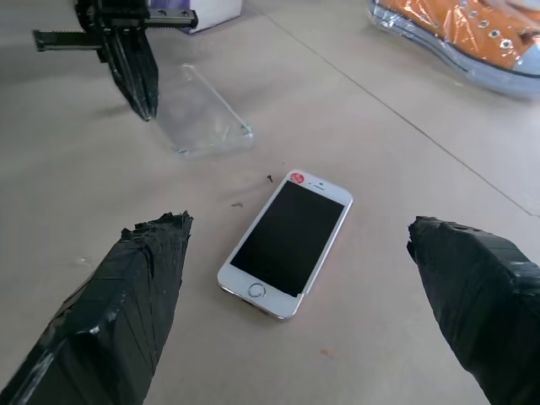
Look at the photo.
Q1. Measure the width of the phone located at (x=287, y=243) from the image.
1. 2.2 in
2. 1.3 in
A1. 1

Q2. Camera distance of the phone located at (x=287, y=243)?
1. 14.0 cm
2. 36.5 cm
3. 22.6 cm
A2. 3

